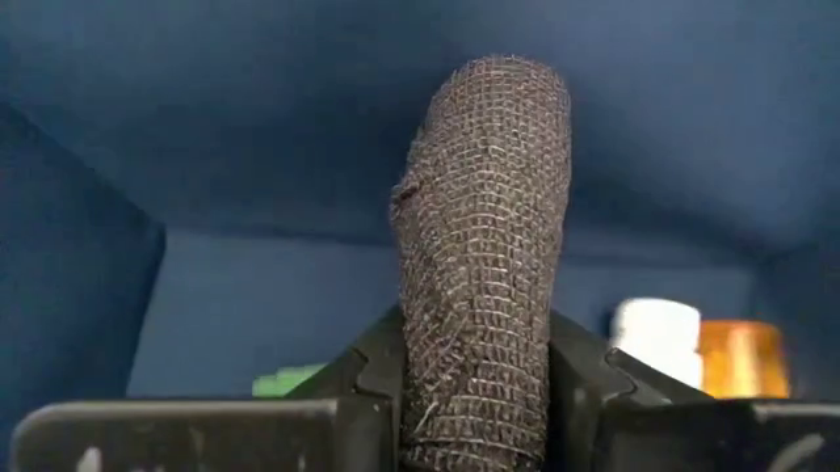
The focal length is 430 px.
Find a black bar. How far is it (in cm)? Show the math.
Location: (486, 197)
Edges: (401, 257), (554, 271)
Size in the image = √((554 - 401)² + (271 - 257)²) = 154 px
Real size ≈ 2.8 cm
Depth = focal length × real size / size in the image = 430 × 2.8 / 154 = 7.8 cm
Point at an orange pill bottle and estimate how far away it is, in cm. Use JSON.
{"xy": [739, 357], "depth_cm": 20.0}
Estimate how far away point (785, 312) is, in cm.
21.0
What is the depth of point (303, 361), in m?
0.22
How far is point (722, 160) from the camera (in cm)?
16.7
